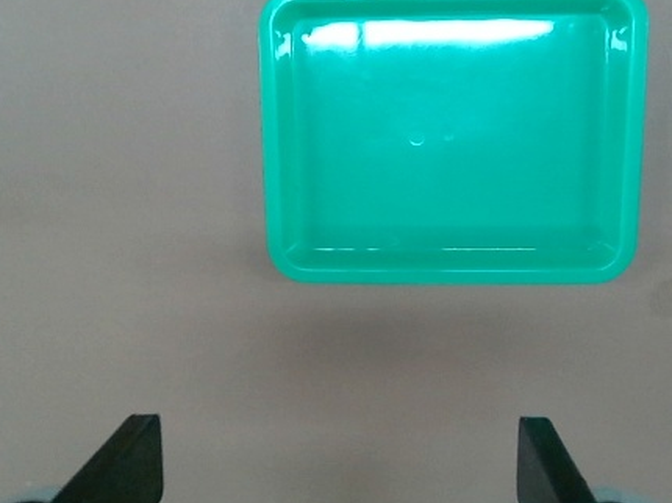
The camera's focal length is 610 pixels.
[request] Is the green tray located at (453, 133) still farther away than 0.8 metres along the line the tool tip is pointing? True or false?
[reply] false
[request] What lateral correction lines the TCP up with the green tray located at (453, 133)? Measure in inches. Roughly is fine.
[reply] 3 to the right
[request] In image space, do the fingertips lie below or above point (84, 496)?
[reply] above
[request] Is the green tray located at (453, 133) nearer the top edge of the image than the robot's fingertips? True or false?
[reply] true
